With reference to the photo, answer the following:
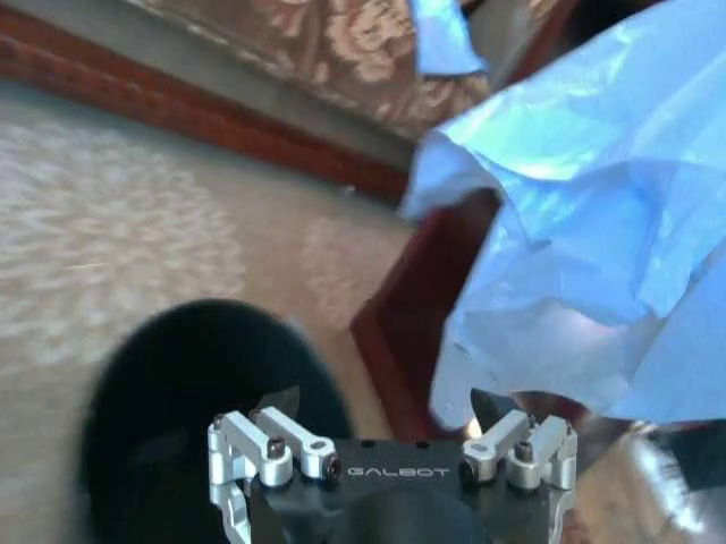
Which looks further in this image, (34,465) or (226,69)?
(226,69)

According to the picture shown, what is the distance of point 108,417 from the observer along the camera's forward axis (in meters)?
0.287

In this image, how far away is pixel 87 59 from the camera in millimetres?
614

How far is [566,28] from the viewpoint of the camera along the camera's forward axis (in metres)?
0.577

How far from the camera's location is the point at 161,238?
69.2cm

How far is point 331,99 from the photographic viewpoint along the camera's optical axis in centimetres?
79.3

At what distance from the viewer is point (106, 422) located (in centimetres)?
28.3

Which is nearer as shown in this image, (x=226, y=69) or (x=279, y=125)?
(x=226, y=69)

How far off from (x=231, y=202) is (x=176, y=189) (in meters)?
0.122

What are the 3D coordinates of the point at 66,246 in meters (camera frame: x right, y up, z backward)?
(-0.476, 0.035, -0.576)

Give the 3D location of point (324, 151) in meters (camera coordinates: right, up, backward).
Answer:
(-0.116, 0.247, -0.972)

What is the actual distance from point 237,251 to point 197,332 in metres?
0.449

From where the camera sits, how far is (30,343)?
18.77 inches

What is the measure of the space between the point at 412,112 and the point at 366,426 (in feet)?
1.910

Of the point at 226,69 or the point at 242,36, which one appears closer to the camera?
the point at 242,36

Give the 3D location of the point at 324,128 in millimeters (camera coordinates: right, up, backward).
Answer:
(-112, 282, -939)

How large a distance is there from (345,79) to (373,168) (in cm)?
33.2

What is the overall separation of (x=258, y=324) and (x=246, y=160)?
27.18 inches

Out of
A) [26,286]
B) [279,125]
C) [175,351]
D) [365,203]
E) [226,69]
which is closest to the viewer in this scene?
[175,351]

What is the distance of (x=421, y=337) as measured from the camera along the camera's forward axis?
78.7 cm

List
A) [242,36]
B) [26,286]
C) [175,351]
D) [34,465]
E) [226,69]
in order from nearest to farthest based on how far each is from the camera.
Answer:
1. [175,351]
2. [34,465]
3. [26,286]
4. [242,36]
5. [226,69]

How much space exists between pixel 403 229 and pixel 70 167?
0.936 meters

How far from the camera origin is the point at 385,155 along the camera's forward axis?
1103mm
